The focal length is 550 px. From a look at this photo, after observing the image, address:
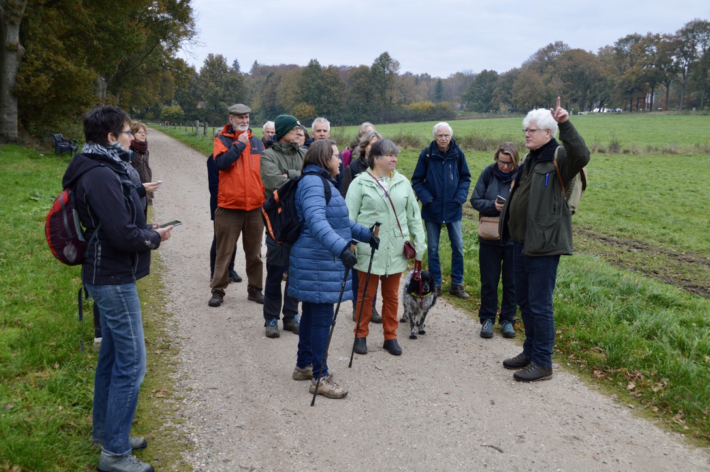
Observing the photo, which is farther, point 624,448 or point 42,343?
point 42,343

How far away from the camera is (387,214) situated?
5652 mm

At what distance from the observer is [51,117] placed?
2439 cm

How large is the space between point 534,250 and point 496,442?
1.74m

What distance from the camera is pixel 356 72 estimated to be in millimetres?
79938

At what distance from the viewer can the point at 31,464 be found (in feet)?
11.2

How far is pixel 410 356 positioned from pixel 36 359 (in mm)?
3455

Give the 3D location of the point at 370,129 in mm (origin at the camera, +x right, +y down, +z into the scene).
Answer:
(207, -1465, 7594)

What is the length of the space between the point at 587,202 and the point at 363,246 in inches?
621

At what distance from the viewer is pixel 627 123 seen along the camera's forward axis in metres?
66.1

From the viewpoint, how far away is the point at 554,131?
488 cm

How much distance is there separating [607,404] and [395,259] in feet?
7.53

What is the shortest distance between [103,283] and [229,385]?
6.13ft

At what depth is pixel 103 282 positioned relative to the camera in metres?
3.32

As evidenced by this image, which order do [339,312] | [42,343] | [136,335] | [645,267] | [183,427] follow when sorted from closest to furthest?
[136,335]
[183,427]
[42,343]
[339,312]
[645,267]

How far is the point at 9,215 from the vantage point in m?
10.3

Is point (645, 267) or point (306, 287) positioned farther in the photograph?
point (645, 267)

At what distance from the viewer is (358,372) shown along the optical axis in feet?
17.0

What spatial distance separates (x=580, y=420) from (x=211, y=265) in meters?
5.16

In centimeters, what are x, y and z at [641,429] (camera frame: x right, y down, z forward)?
(221, 149, 427)

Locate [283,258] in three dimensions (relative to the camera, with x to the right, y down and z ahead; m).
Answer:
(-0.69, 0.22, 5.27)

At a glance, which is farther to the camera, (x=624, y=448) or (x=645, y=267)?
(x=645, y=267)

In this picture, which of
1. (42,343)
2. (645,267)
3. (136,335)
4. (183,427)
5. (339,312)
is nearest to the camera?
(136,335)
